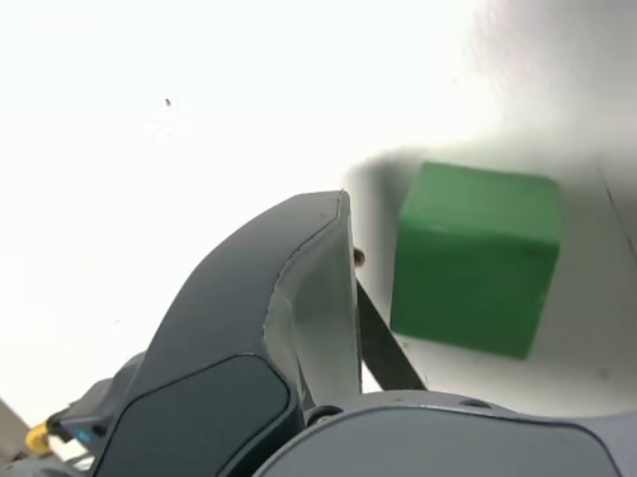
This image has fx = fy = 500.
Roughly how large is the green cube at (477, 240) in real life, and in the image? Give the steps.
Real span ≈ 5.3 cm
Opposite edges: (458, 345), (490, 171)
Span in the image = sqrt((490 - 458)^2 + (345 - 171)^2) = 177 px
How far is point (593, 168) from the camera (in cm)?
14.4
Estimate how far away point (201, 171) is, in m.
0.186
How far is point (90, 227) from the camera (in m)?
0.220
